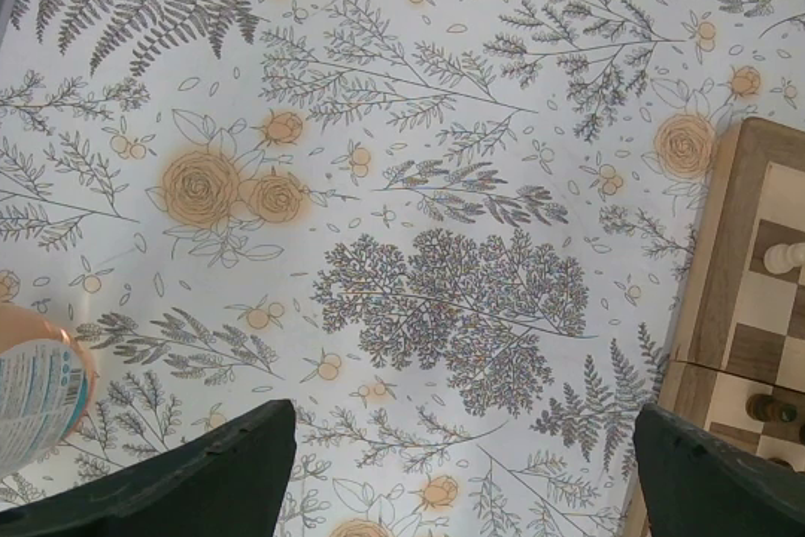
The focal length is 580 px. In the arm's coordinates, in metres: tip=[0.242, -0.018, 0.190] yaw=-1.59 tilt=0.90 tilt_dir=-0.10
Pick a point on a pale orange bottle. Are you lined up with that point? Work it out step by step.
Pale orange bottle: at (27, 385)
Going straight down, the gripper lands at: (430, 380)
Error right in the image ≈ -0.178 m
Error up in the image ≈ -0.001 m
Image right, in the arm's axes = (cos(yaw), sin(yaw)) = (cos(-1.59), sin(-1.59)) = (-0.019, -1.000)
Image up, in the arm's axes = (-sin(yaw), cos(yaw)) = (1.000, -0.019)
Move = error right * image right + error up * image up = -0.178 * (-0.019, -1.000) + (-0.001) * (1.000, -0.019) = (0.002, 0.178) m
Goal = tip + move = (0.242, -0.018) + (0.002, 0.178) = (0.244, 0.160) m
Length of the move = sqrt(0.002^2 + 0.178^2) = 0.178 m
Lined up (within 0.02 m)? 0.178 >= 0.02, so no
